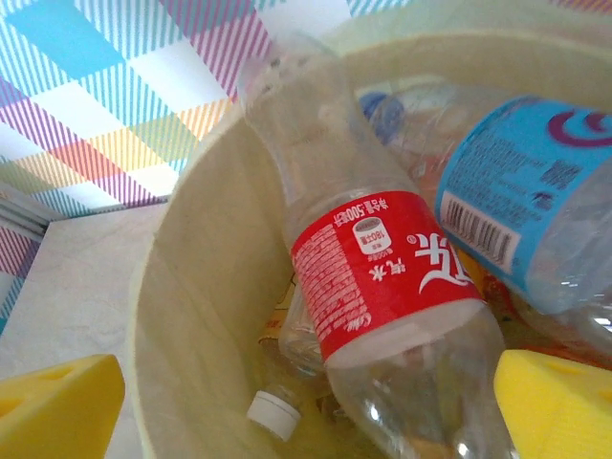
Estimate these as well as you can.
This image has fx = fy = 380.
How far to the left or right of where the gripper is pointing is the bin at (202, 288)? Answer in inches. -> left: 2.6 inches
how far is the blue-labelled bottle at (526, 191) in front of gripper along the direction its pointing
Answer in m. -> ~0.049 metres
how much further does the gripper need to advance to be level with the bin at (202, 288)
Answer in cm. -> ~13.1 centimetres
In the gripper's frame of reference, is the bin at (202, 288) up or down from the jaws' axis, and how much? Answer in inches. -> down: 2.6 inches
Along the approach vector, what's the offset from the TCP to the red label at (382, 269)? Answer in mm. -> ~42 millimetres
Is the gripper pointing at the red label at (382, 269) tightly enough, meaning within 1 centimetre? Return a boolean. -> false
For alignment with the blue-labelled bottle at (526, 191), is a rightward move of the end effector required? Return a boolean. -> true
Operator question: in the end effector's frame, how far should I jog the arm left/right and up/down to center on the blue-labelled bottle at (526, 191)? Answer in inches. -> right: 2.9 inches; up: 1.2 inches
